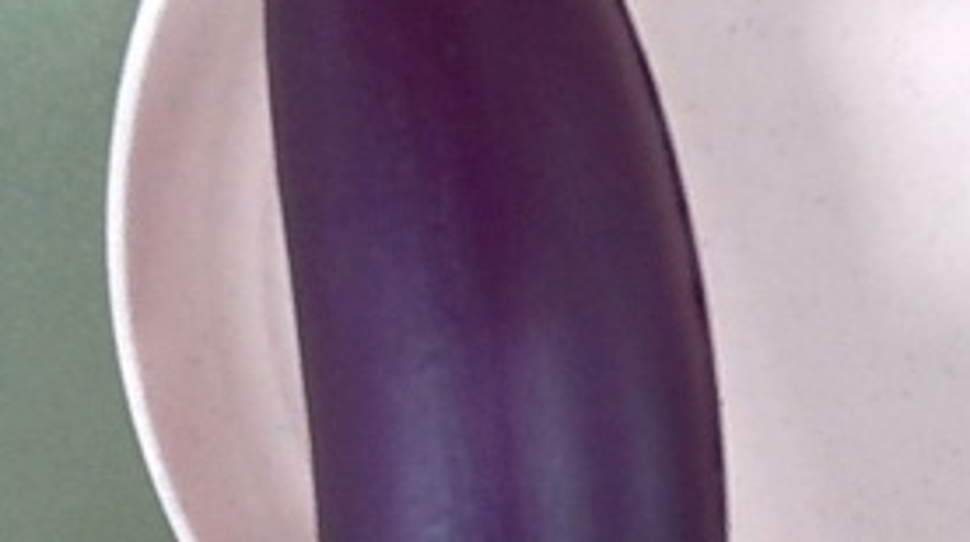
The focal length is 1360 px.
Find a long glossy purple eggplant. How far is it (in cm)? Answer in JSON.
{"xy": [502, 326], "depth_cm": 11.0}
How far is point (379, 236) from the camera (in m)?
0.112
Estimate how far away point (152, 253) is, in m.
0.182
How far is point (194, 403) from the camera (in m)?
0.193
